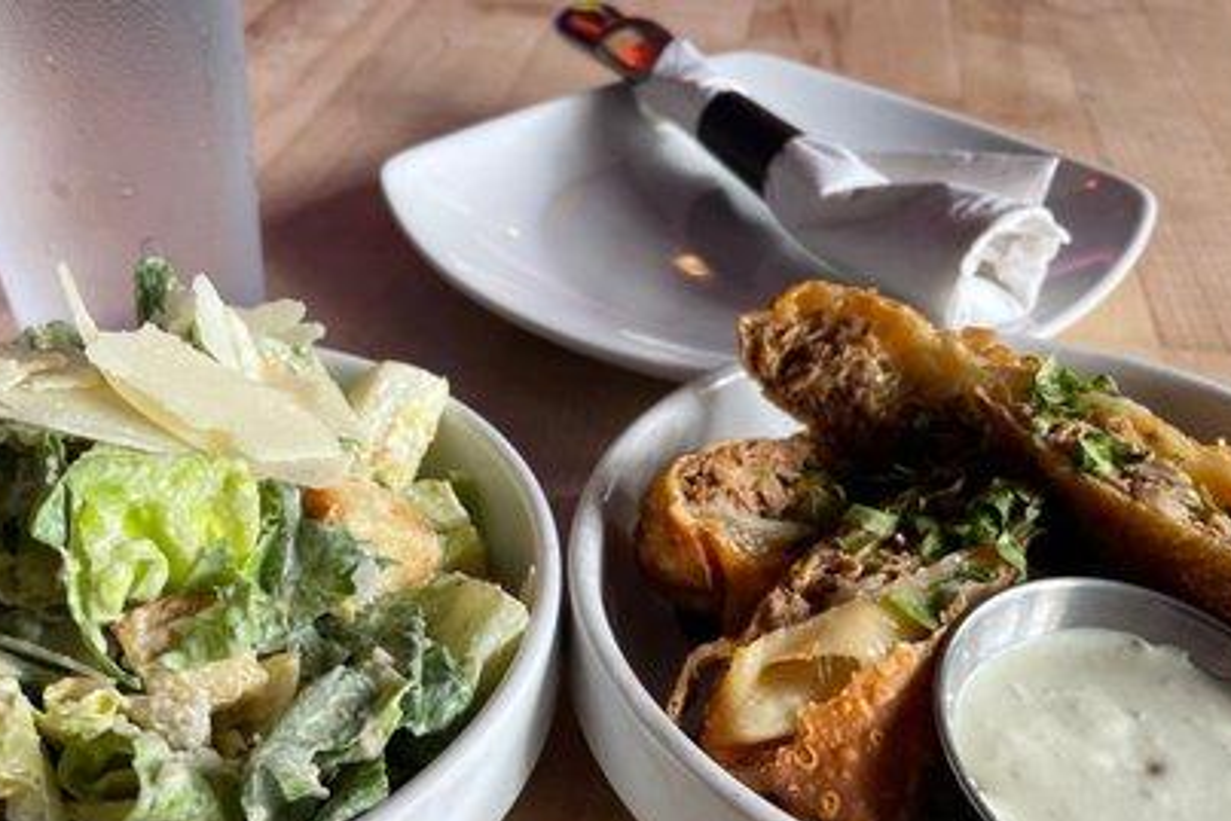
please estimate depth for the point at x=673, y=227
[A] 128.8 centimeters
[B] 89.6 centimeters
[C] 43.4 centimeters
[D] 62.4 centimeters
D

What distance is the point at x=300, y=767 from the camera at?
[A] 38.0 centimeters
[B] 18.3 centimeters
A

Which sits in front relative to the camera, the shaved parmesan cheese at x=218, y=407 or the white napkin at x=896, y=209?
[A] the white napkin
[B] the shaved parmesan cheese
B

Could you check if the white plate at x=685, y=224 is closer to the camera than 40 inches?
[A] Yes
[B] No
A

